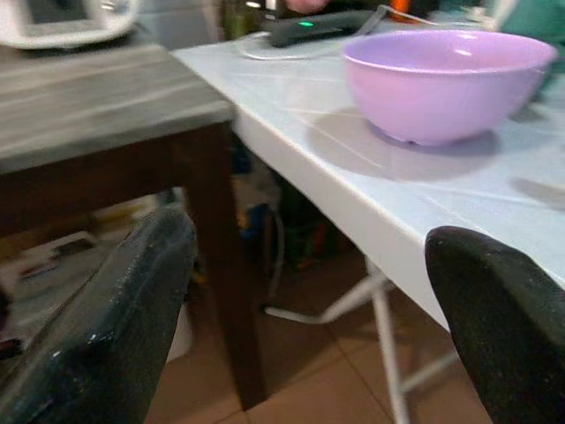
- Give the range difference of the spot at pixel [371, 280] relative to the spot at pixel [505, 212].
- 17.2 inches.
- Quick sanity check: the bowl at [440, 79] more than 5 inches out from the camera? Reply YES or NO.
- YES.
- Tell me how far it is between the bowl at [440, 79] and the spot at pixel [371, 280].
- 18.7 inches.
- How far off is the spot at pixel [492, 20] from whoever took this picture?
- 12.7 inches.
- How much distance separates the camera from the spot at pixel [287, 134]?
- 12.2 inches.
